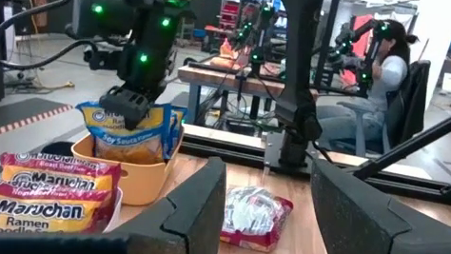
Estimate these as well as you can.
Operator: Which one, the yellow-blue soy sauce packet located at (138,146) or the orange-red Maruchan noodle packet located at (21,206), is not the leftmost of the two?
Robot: The yellow-blue soy sauce packet.
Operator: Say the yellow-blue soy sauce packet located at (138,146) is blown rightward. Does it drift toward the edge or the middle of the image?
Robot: The middle.
